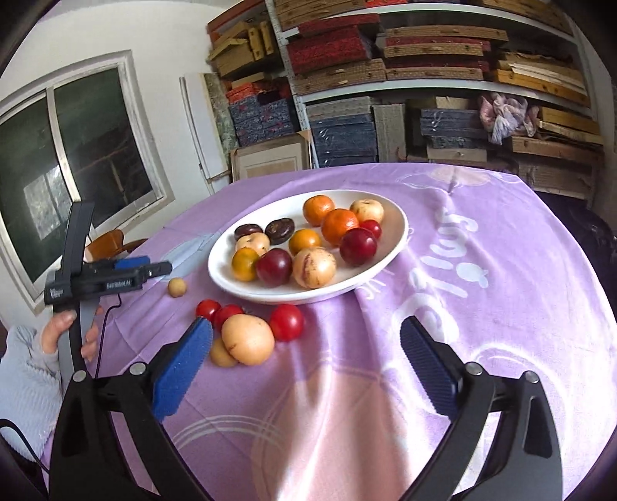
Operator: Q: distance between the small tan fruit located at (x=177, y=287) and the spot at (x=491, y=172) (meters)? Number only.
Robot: 0.709
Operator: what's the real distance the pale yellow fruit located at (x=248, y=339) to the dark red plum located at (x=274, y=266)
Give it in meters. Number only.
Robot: 0.086
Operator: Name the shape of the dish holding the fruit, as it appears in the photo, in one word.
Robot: Oval
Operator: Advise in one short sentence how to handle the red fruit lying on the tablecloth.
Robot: Grip it gently so its skin isn't bruised or punctured.
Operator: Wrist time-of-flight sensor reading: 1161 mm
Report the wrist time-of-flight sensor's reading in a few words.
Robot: 1161 mm
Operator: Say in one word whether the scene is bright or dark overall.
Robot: Bright
